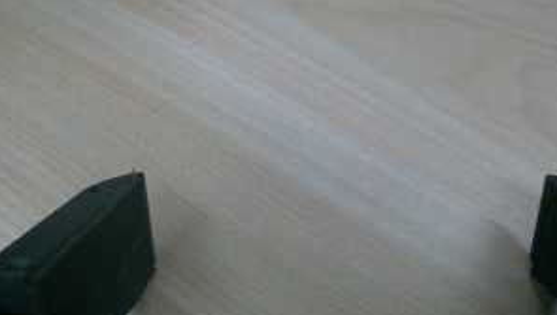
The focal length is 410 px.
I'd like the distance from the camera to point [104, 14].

Around 0.143m

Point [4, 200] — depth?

Around 0.113m

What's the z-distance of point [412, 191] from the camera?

Around 0.107m

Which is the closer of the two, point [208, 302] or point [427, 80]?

Point [208, 302]

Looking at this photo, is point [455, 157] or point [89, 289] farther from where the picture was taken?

Point [455, 157]

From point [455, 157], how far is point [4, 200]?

Around 0.122m

